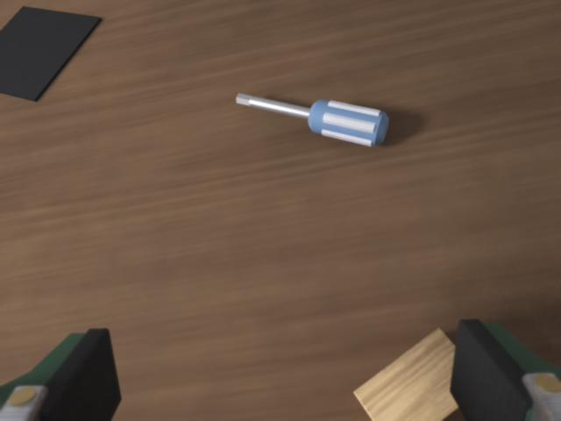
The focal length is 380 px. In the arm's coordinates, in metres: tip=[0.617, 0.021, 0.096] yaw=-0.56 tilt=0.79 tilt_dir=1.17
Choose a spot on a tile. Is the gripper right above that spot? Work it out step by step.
Tile: pixel (39, 48)
Going straight down, the gripper lands at: (312, 378)
Offset right in the picture: about -0.213 m
Offset up in the picture: about 0.258 m
Picture right, in the arm's axes = (cos(yaw), sin(yaw)) = (cos(-0.56), sin(-0.56)) = (0.847, -0.531)
Picture up, in the arm's axes = (-sin(yaw), cos(yaw)) = (0.531, 0.847)
Move = offset right * picture right + offset up * picture up = -0.213 * (0.847, -0.531) + 0.258 * (0.531, 0.847) = (-0.043, 0.332) m
Target = tip + move = (0.617, 0.021) + (-0.043, 0.332) = (0.574, 0.353) m
Distance to move = sqrt((-0.043)^2 + 0.332^2) = 0.335 m
Lined up (within 0.02 m)? 0.335 >= 0.02, so no
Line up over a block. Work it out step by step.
Block: pixel (413, 384)
Going straight down, the gripper lands at: (312, 378)
Offset right in the picture: about 0.040 m
Offset up in the picture: about -0.005 m
Picture right, in the arm's axes = (cos(yaw), sin(yaw)) = (cos(-0.56), sin(-0.56)) = (0.847, -0.531)
Picture up, in the arm's axes = (-sin(yaw), cos(yaw)) = (0.531, 0.847)
Move = offset right * picture right + offset up * picture up = 0.040 * (0.847, -0.531) + (-0.005) * (0.531, 0.847) = (0.031, -0.025) m
Target = tip + move = (0.617, 0.021) + (0.031, -0.025) = (0.648, -0.004) m
Distance to move = sqrt(0.031^2 + (-0.025)^2) = 0.040 m
Lined up before moving (within 0.02 m)? 0.040 >= 0.02, so no
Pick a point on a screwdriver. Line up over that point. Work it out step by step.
Screwdriver: pixel (330, 118)
Going straight down, the gripper lands at: (312, 378)
Offset right in the picture: about 0.020 m
Offset up in the picture: about 0.133 m
Picture right, in the arm's axes = (cos(yaw), sin(yaw)) = (cos(-0.56), sin(-0.56)) = (0.847, -0.531)
Picture up, in the arm's axes = (-sin(yaw), cos(yaw)) = (0.531, 0.847)
Move = offset right * picture right + offset up * picture up = 0.020 * (0.847, -0.531) + 0.133 * (0.531, 0.847) = (0.088, 0.102) m
Target = tip + move = (0.617, 0.021) + (0.088, 0.102) = (0.705, 0.123) m
Distance to move = sqrt(0.088^2 + 0.102^2) = 0.135 m
Lined up before moving (within 0.02 m)? 0.135 >= 0.02, so no
